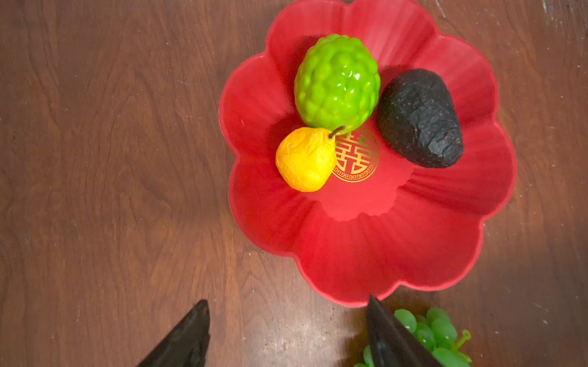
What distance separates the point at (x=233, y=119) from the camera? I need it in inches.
6.7
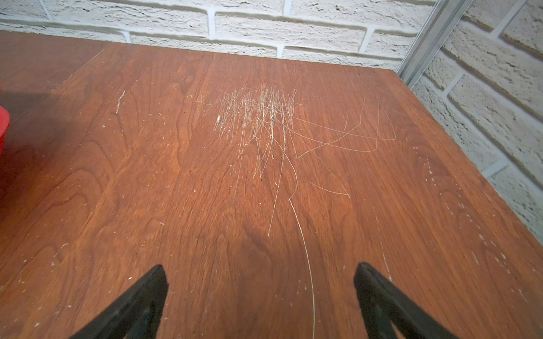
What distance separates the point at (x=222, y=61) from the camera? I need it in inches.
14.7
